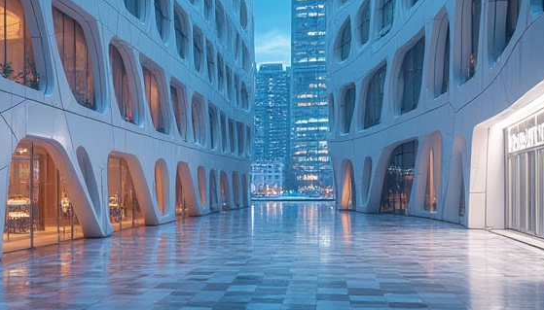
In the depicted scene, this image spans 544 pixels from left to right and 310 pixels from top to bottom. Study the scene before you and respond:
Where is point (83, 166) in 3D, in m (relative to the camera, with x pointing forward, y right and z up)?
(23.21, -5.51, -0.36)

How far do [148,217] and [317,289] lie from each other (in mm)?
18912

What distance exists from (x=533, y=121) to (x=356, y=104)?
27721mm

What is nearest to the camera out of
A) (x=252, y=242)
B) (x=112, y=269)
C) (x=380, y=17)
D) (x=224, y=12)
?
(x=112, y=269)

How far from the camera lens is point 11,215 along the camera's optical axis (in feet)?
63.7

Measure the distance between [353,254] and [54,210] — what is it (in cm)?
872

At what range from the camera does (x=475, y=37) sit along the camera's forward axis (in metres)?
27.7

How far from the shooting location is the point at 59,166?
70.5 feet

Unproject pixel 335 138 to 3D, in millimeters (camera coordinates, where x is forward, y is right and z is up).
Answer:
(54947, 4074, 1147)

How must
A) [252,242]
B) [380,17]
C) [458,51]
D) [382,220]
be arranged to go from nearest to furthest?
1. [252,242]
2. [458,51]
3. [382,220]
4. [380,17]

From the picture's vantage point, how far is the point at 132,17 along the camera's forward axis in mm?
28241

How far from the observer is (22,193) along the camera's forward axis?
19.8 meters

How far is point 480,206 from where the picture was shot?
89.0 ft

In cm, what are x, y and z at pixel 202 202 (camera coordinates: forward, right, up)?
(4431, -381, -259)

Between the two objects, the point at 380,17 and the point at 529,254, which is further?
the point at 380,17

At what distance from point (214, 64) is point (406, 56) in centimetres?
1352

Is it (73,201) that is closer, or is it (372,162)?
(73,201)

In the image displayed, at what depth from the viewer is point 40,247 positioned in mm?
20302

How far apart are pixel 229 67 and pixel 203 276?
1624 inches

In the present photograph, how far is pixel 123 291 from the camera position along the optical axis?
1218cm

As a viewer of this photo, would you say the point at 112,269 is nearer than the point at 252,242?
Yes

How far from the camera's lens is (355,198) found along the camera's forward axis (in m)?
49.8

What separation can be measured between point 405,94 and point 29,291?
2961 centimetres
